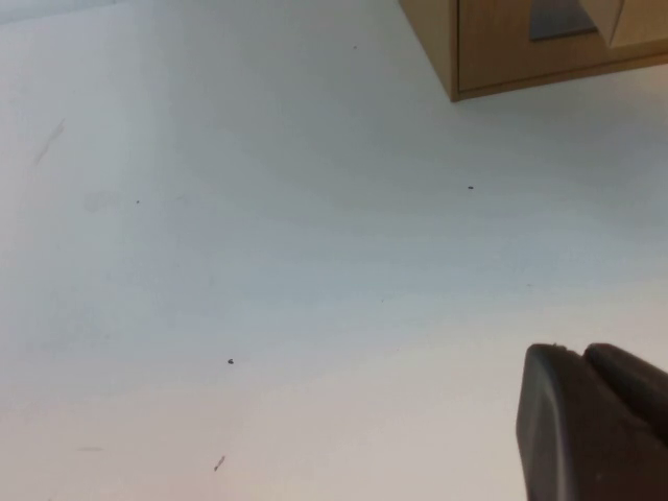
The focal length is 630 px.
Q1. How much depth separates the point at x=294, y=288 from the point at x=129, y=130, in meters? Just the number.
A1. 0.144

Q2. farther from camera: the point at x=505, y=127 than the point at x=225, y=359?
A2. yep

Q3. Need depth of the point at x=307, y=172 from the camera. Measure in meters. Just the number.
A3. 0.388

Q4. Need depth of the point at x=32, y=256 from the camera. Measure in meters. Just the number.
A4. 0.373

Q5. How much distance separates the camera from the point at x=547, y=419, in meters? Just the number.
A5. 0.094

